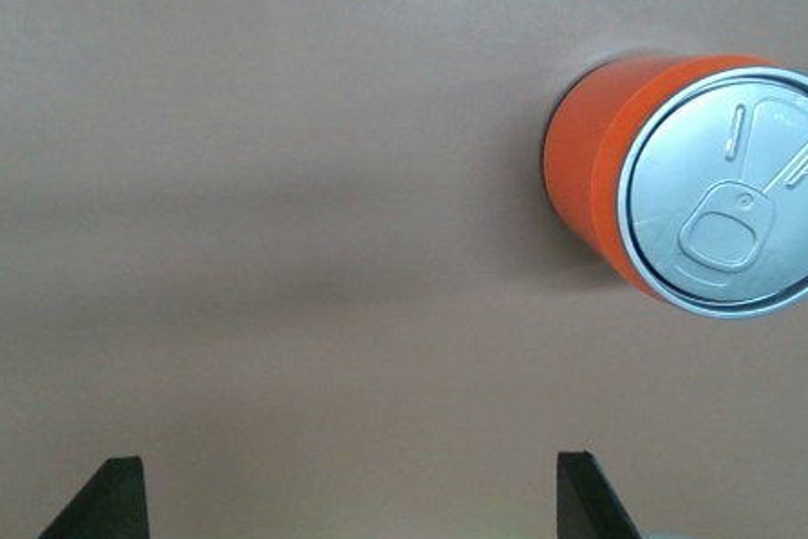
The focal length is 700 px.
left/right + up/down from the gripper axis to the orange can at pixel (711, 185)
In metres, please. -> right 0.216, then up 0.041
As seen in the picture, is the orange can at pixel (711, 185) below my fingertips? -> no
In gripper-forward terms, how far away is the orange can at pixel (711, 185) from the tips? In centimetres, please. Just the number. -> 29.3
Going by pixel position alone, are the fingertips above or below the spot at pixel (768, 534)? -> above
